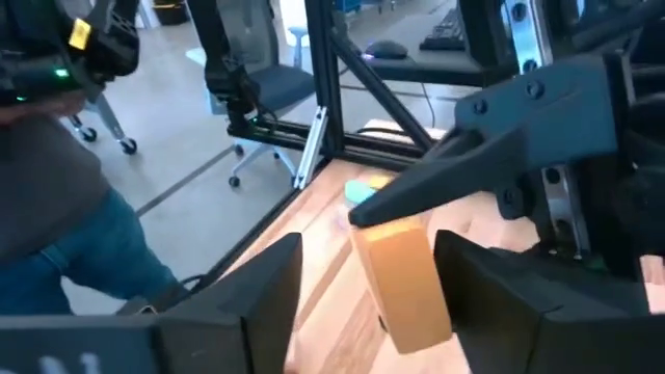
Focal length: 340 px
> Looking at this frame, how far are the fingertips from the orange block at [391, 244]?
Roughly 2.5cm
